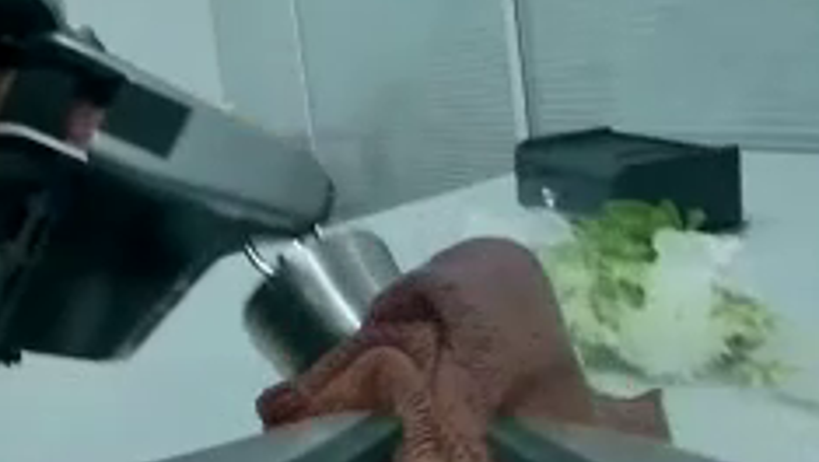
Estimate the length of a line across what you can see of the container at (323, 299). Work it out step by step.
Actual span ≈ 5.0 cm
Edge pixels: (249, 330), (380, 236)
Span in the image = sqrt((380 - 249)^2 + (330 - 236)^2) = 161 px
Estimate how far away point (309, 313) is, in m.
0.148
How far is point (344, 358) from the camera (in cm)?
12.0
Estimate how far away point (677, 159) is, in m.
0.441
